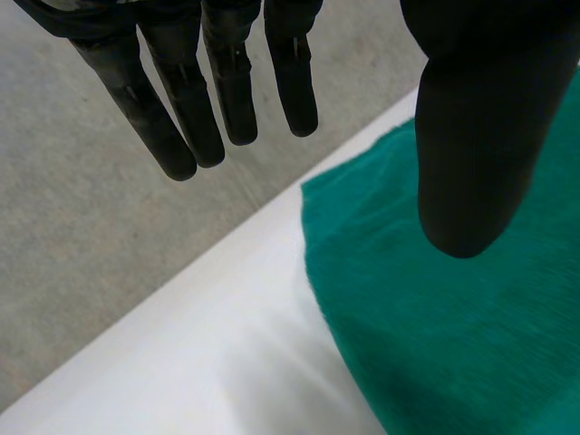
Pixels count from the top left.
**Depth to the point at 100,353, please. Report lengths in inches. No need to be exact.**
19

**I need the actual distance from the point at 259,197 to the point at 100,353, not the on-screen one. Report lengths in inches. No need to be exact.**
15

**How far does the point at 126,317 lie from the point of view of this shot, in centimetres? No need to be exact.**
57

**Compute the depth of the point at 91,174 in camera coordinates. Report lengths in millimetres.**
568

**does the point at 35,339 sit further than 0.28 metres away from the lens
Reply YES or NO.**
YES

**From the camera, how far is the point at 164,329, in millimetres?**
444

